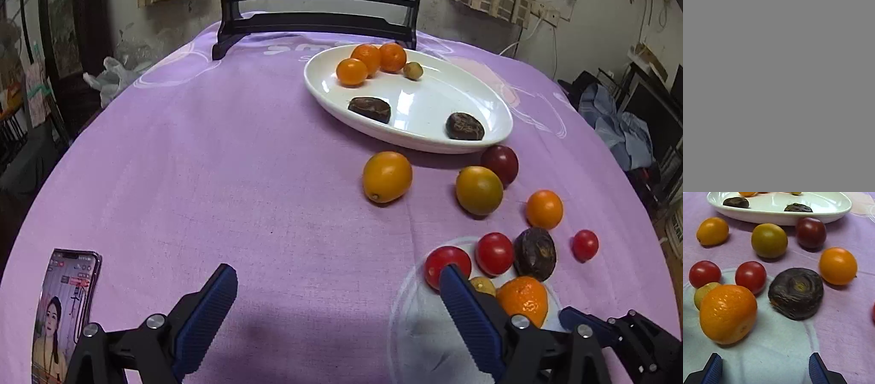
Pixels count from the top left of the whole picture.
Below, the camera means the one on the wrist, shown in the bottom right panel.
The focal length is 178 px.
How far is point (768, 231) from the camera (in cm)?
16.7
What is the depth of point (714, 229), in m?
0.19
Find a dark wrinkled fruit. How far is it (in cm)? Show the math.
Pixel: (795, 294)
Edges: (770, 285), (821, 300)
Span in the image = sqrt((821 - 770)**2 + (300 - 285)**2) = 53 px
True span ~ 4.3 cm
Depth = focal length * true span / span in the image = 178 * 4.3 / 53 = 14.4 cm
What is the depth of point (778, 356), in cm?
12.6
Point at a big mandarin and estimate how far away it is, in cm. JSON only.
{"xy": [728, 314], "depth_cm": 10.7}
